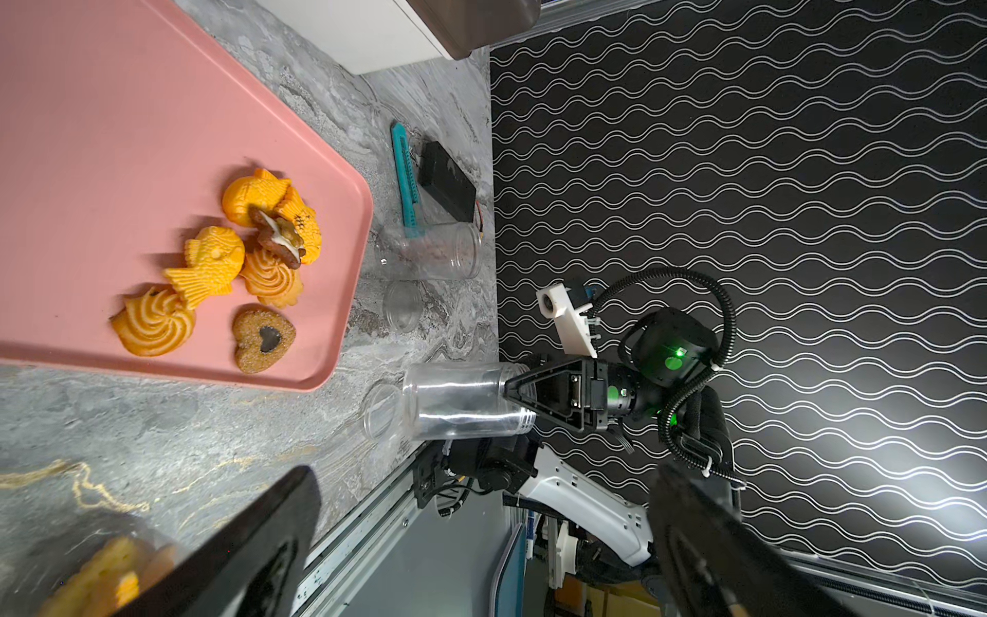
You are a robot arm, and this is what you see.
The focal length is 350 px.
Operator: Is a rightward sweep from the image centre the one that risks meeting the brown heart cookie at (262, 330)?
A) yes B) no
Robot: B
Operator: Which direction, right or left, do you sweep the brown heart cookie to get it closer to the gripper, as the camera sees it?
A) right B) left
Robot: A
